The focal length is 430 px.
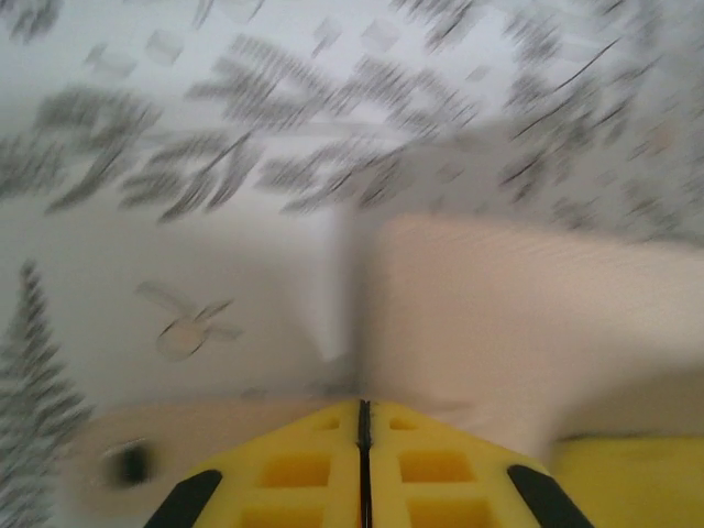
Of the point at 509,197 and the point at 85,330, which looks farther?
the point at 509,197

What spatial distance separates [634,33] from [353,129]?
0.344ft

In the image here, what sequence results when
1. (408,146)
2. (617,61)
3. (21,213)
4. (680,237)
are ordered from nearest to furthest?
(21,213) < (408,146) < (617,61) < (680,237)

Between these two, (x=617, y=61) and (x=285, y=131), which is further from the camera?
(x=617, y=61)

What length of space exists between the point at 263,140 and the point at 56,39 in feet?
0.131

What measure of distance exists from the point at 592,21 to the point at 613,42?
11mm

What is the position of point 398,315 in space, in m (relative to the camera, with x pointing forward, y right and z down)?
(0.111, 0.011, 0.013)

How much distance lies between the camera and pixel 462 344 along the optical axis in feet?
0.394

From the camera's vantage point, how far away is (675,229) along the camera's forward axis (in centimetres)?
15.4

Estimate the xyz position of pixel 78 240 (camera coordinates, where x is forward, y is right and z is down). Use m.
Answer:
(0.081, -0.053, -0.005)

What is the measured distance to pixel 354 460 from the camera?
0.065 metres

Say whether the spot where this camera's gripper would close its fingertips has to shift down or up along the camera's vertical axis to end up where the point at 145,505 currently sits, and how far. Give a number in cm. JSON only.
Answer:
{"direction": "down", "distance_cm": 1.7}

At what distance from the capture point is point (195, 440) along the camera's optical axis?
93mm

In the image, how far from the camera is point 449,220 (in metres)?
0.114

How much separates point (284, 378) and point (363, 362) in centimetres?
2.0

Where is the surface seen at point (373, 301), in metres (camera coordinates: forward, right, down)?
(0.107, 0.004, 0.009)

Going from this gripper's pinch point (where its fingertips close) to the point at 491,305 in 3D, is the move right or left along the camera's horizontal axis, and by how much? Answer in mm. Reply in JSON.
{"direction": "right", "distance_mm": 37}

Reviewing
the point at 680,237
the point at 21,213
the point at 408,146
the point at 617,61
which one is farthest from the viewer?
the point at 680,237

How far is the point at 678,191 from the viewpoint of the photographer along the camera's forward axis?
15.3 centimetres

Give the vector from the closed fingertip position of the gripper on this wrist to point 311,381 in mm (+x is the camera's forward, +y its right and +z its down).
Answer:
(9, -12, -6)

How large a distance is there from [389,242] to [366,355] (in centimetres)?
2.9

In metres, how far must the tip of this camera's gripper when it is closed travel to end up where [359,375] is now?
0.015

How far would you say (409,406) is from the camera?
115mm

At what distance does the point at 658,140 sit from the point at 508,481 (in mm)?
140

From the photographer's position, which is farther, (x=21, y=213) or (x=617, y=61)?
(x=617, y=61)

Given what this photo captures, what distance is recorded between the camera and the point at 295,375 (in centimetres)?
10.1

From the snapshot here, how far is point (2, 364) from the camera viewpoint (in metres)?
0.078
